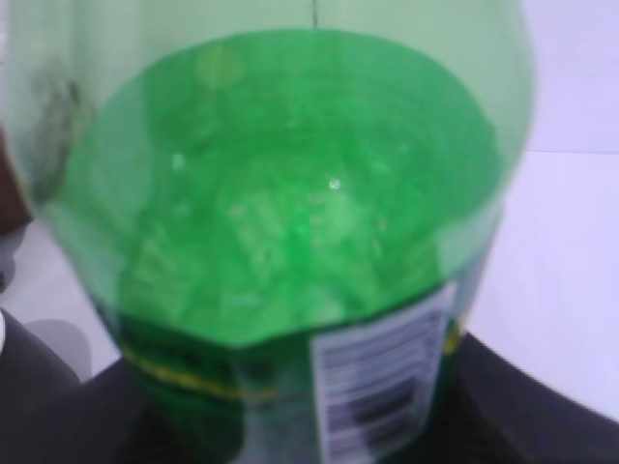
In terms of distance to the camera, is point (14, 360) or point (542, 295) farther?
point (542, 295)

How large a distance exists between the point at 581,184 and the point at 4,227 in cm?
40.5

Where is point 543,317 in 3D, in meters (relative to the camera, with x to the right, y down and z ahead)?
(0.133, 0.059, 0.275)

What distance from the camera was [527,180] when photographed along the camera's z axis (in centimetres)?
34.2

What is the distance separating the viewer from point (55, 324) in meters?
0.30

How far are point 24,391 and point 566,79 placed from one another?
14.84 inches

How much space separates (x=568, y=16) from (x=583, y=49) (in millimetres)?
25

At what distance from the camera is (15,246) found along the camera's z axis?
0.34m

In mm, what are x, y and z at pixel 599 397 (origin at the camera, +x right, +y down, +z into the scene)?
(147, 94, 244)

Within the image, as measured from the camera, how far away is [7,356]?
201 mm

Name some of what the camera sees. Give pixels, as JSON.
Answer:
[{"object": "sprite", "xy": [290, 222]}]

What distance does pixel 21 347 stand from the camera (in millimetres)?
213

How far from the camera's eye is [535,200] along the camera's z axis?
331 mm

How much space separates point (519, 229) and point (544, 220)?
0.02 m

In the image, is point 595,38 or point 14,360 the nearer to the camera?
point 14,360

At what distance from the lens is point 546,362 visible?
258 millimetres

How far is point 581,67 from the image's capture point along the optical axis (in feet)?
1.09
